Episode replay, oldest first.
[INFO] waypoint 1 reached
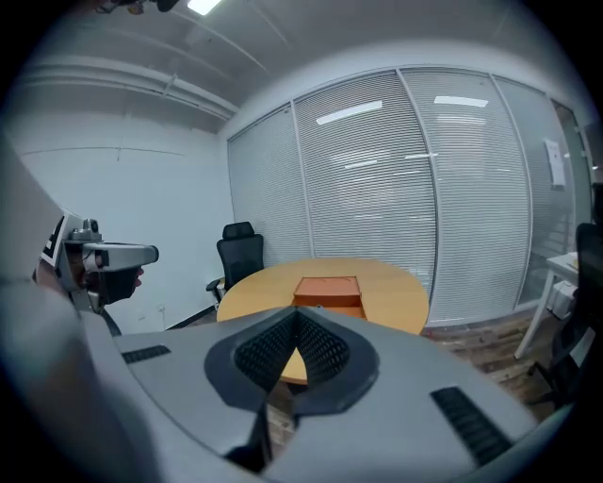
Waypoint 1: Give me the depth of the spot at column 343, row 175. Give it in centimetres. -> ~111.5 centimetres
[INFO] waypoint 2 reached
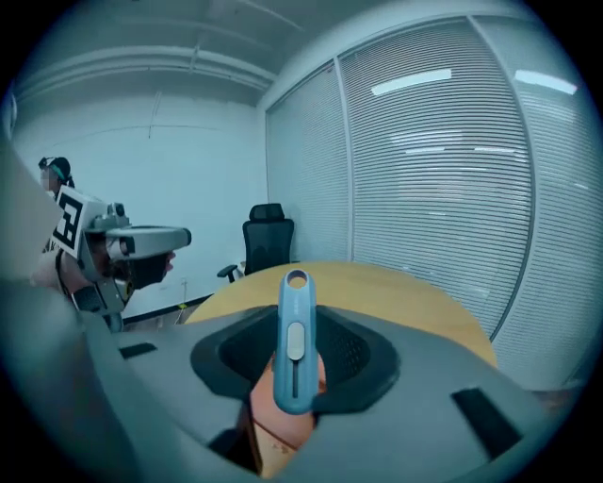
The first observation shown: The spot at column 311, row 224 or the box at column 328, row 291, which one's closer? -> the box at column 328, row 291
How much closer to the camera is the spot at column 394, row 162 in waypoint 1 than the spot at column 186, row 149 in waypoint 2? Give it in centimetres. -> 25.7 centimetres
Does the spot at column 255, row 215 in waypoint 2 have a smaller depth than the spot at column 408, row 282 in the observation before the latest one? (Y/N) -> N
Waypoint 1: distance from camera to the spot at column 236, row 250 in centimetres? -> ~146.6 centimetres
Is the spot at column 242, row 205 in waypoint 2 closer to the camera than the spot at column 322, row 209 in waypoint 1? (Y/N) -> N
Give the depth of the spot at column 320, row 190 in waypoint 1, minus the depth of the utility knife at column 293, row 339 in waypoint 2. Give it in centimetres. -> 113.6 centimetres
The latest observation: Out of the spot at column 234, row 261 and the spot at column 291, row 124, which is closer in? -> the spot at column 291, row 124
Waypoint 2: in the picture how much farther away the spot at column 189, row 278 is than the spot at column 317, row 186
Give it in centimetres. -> ~28.0 centimetres
